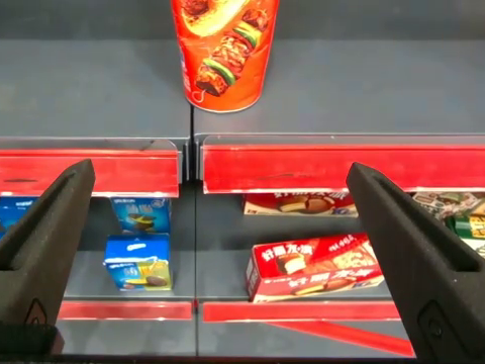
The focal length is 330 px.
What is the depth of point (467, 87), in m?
0.295
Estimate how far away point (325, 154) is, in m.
0.261
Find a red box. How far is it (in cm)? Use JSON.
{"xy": [317, 268], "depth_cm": 49.0}
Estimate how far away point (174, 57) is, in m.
0.333
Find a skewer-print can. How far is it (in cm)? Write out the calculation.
Position in the image: (225, 51)
Endpoints: (183, 56), (268, 56)
Apparent size = 268 - 183 = 85 px
True size ≈ 6.6 cm
Depth = focal length · true size / apparent size = 330 · 6.6 / 85 = 25.6 cm
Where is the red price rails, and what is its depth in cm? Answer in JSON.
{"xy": [29, 166], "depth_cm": 26.5}
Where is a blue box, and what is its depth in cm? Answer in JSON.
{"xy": [134, 264], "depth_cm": 47.5}
